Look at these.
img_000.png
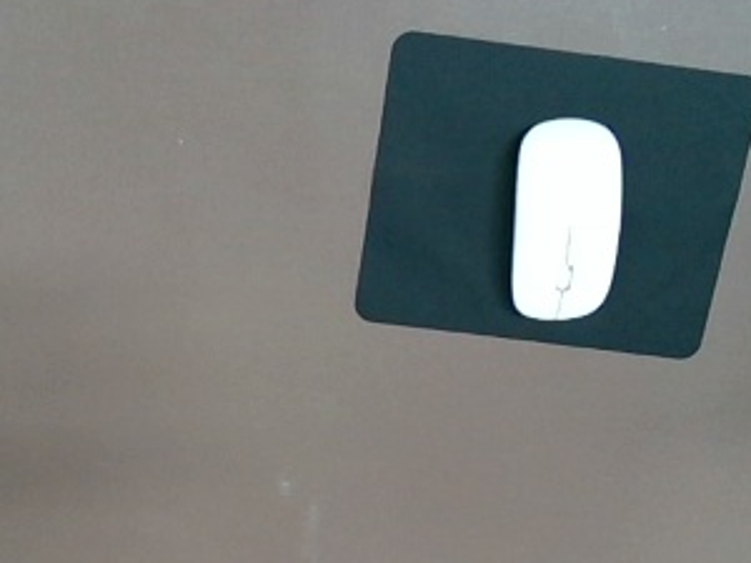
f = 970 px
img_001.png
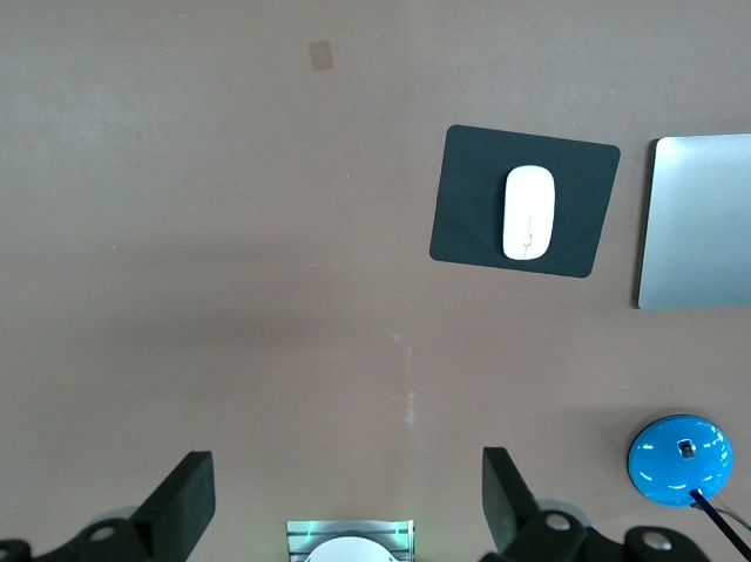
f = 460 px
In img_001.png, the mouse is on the right.
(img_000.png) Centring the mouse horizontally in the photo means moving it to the left.
